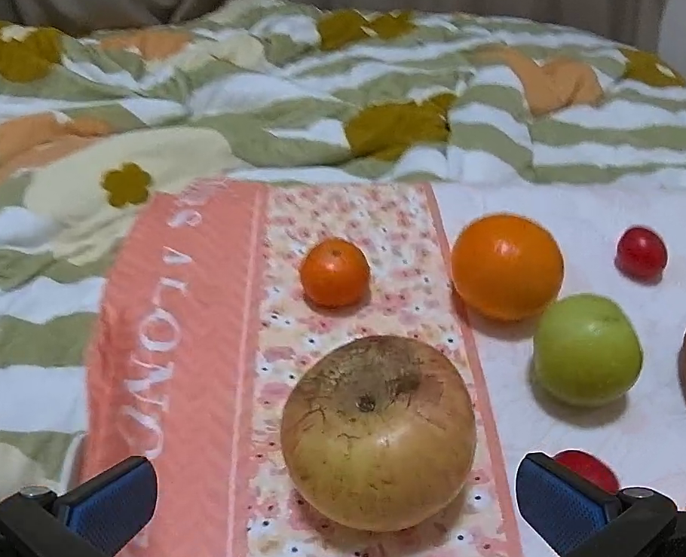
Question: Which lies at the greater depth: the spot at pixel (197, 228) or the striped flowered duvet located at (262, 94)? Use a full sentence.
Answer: Of the spot at pixel (197, 228) and the striped flowered duvet located at (262, 94), the more distant from the viewpoint is the striped flowered duvet located at (262, 94).

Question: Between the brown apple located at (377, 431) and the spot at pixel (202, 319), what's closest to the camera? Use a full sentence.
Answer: The brown apple located at (377, 431) and the spot at pixel (202, 319) differ in depth, and the closer of them is the brown apple located at (377, 431).

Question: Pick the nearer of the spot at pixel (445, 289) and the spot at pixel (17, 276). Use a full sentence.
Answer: Of the spot at pixel (445, 289) and the spot at pixel (17, 276), nearest the camera position is the spot at pixel (445, 289).

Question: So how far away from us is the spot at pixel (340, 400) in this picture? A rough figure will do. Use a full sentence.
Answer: The photo places the spot at pixel (340, 400) at a depth of 187 millimetres.

